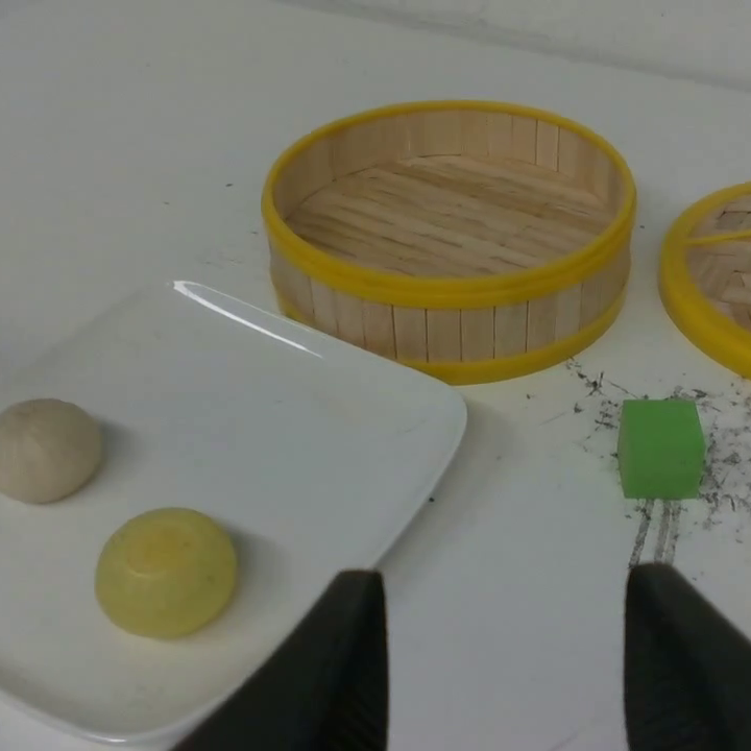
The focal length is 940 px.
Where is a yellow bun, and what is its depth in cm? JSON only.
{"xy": [166, 573], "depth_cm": 34.6}
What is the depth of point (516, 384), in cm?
47.0
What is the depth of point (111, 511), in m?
0.413
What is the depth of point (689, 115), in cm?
68.3
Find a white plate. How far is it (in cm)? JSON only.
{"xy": [246, 416], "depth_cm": 45.4}
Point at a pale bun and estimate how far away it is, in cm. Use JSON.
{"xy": [40, 450], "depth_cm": 40.0}
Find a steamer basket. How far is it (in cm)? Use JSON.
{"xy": [451, 235], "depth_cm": 51.5}
